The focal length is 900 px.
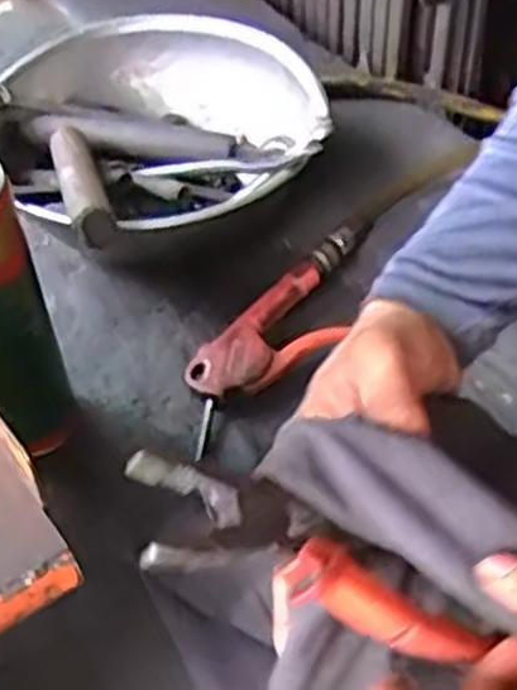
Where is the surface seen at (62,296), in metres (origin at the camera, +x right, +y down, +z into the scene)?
(-0.154, -0.035, 0.735)

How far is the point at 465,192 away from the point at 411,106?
0.421 m

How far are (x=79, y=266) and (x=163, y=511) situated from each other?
0.249 metres

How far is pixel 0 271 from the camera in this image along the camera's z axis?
0.520 metres

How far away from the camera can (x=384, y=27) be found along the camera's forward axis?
0.936 m

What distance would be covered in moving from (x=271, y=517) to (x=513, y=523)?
9.2 cm

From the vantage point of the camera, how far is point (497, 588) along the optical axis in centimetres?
30.5

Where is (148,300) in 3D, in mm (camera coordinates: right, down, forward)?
(-86, -32, 730)

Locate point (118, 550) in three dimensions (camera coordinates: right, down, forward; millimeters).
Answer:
(-90, 131, 563)

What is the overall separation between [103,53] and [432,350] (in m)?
0.532

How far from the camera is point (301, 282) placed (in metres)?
0.690

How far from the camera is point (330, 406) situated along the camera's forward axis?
391 mm

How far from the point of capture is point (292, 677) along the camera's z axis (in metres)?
0.340

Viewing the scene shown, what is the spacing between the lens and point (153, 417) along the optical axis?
63.8 centimetres

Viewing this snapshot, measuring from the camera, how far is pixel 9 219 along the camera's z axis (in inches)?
19.78

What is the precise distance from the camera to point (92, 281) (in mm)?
739

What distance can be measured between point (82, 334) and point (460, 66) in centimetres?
44.7
